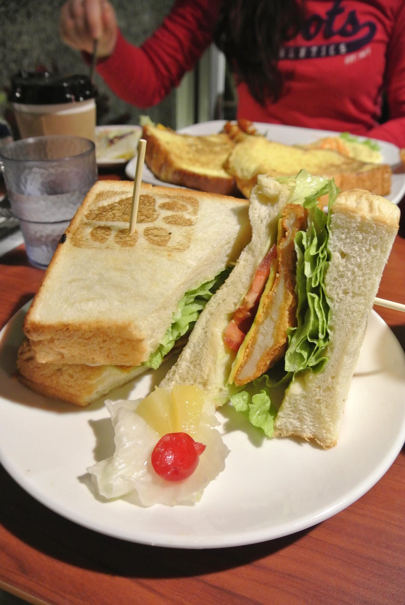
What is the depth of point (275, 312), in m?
0.196
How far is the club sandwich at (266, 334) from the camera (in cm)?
23.2
